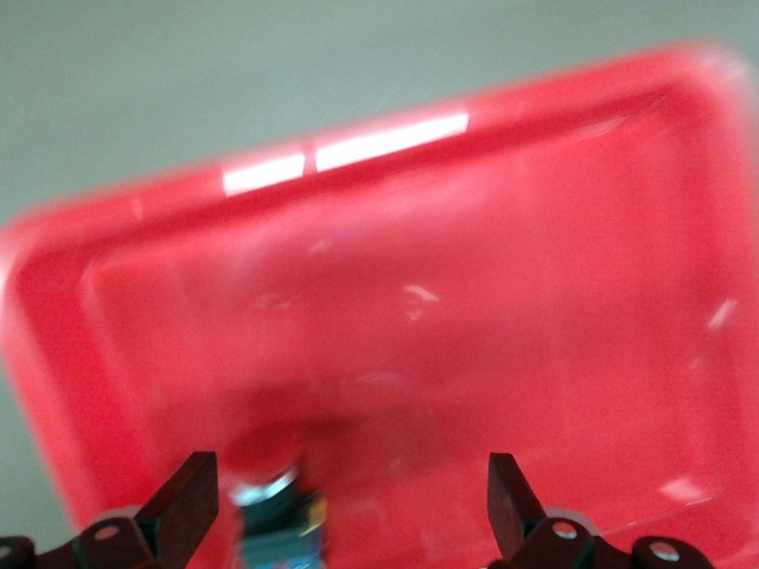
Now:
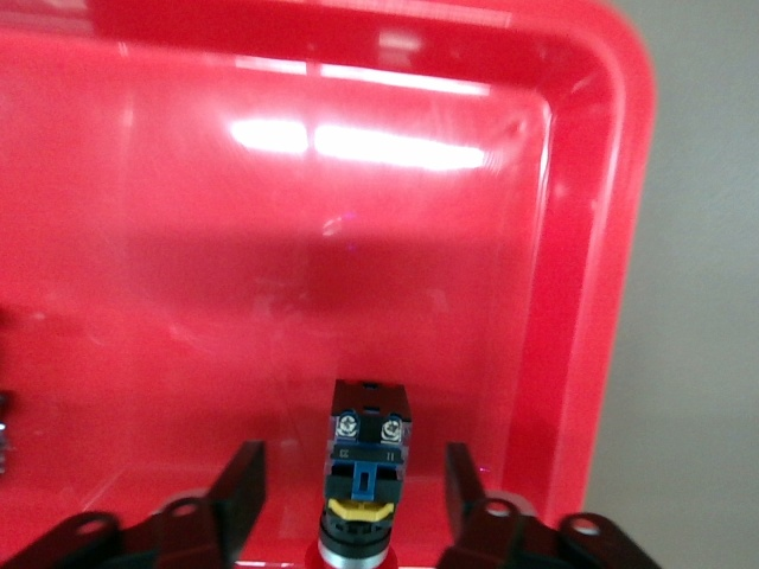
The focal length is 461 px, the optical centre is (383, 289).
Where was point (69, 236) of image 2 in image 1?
[326, 356]
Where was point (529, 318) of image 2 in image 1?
[682, 290]
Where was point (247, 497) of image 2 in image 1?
on the gripper
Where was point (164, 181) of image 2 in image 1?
[383, 290]
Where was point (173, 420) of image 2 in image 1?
[439, 465]
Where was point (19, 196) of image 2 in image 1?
[283, 339]
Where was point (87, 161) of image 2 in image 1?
[324, 296]
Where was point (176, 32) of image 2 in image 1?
[365, 179]
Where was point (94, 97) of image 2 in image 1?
[316, 248]
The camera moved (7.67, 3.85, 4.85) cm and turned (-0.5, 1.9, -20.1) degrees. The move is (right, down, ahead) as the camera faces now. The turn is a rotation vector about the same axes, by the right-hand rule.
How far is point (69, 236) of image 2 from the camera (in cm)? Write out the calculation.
Same point in image 1: (326, 356)
Lens distortion: small
Corrected for the turn = (326, 356) rotated by (0.5, -1.9, 20.1) degrees = (292, 326)
Disparity in x = 292 - 69 = 223 px
Pixels from centre = 292 - 383 = -91 px
Depth = (focal length * move right - pixels from centre * move ahead) / disparity = (461 * 7.67 - (-91) * 4.85) / 223 = (3535.87 - (-441.35)) / 223 = 3977.22 / 223 = 17.8 cm
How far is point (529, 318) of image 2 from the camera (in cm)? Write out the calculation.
Same point in image 1: (682, 290)
Lens distortion: small
Corrected for the turn = (682, 290) rotated by (0.5, -1.9, 20.1) degrees = (643, 384)
Disparity in x = 643 - 529 = 114 px
Pixels from centre = 643 - 383 = 260 px
Depth = (focal length * move right - pixels from centre * move ahead) / disparity = (461 * 7.67 - 260 * 4.85) / 114 = (3535.87 - 1261) / 114 = 2274.87 / 114 = 20.0 cm
